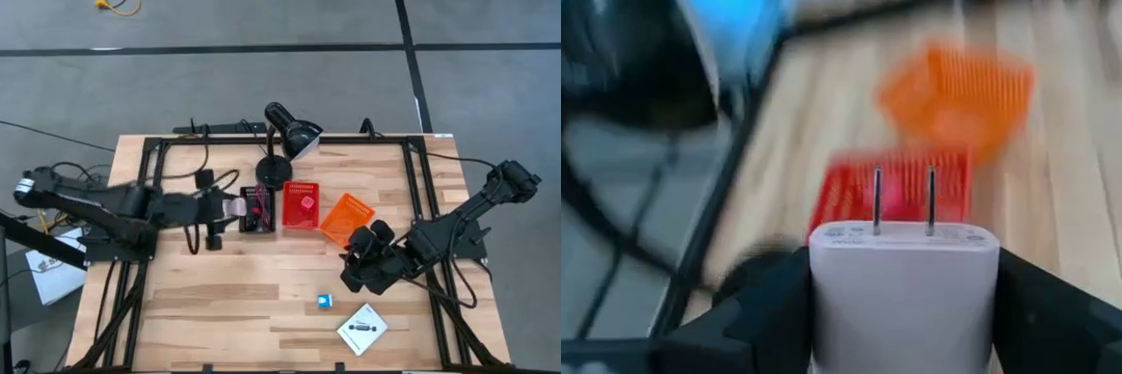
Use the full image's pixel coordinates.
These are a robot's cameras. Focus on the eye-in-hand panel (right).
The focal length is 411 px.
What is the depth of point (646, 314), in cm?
168.8
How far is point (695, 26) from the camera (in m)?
0.236
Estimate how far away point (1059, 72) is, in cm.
47.7
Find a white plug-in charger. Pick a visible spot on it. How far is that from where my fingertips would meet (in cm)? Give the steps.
Where the fingertips would meet: at (904, 266), depth ~ 11.0 cm
White plug-in charger: at (901, 310), depth ~ 8.6 cm
Ahead = object depth - fingertip depth = 8.6 - 11.0 = -2.4 cm
Right of the fingertips ~ -0.3 cm
Down from the fingertips ~ 0.6 cm
Straight-line distance = sqrt(ahead**2 + right**2 + down**2) = sqrt((-2.4)**2 + (-0.3)**2 + 0.6**2) = 2.5 cm
